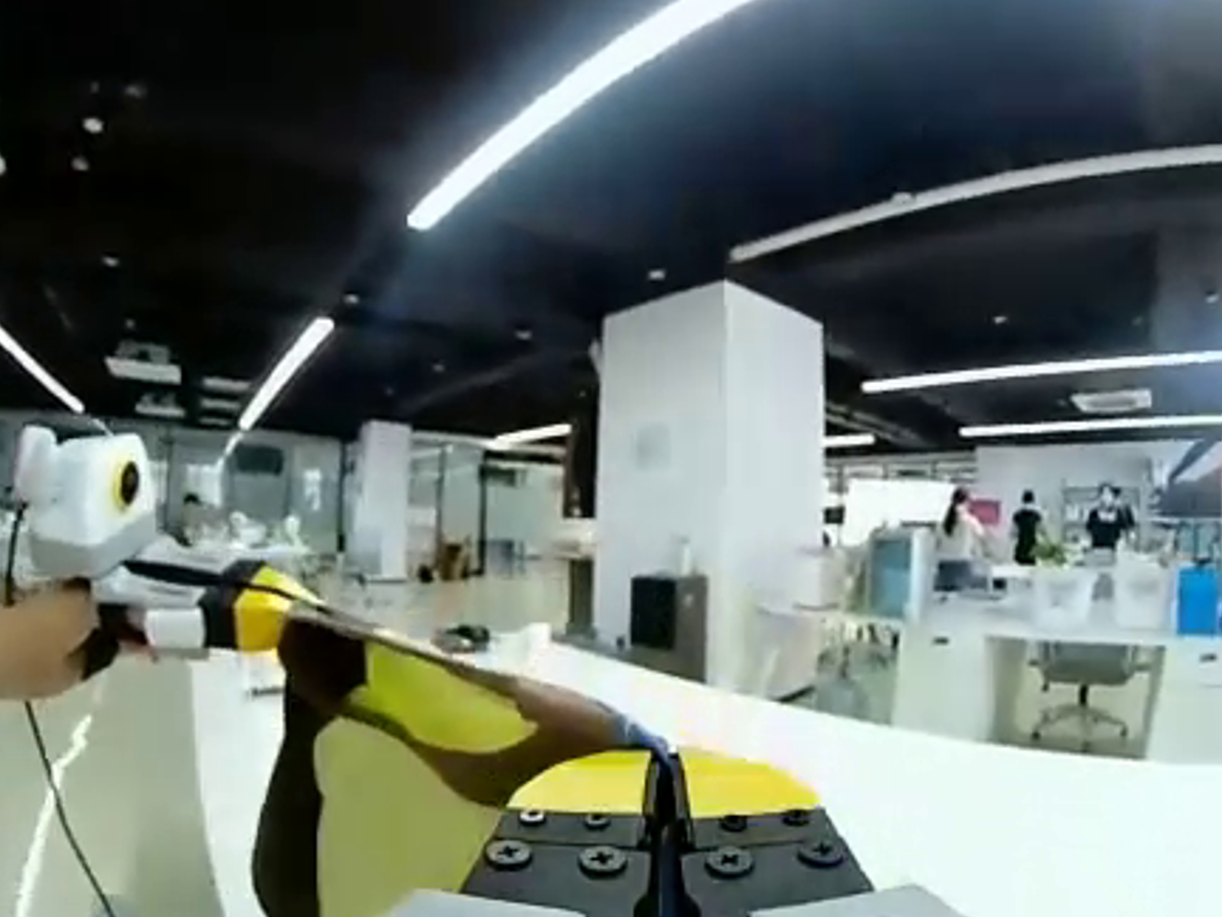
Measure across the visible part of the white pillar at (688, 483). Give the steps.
Real span ≈ 141.5 cm
Endpoints: (597, 481), (820, 486)
Apparent span = sqrt((820 - 597)^2 + (486 - 481)^2) = 223 px
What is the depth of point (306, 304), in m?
3.800
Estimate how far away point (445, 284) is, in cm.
369.2
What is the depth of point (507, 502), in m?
5.770
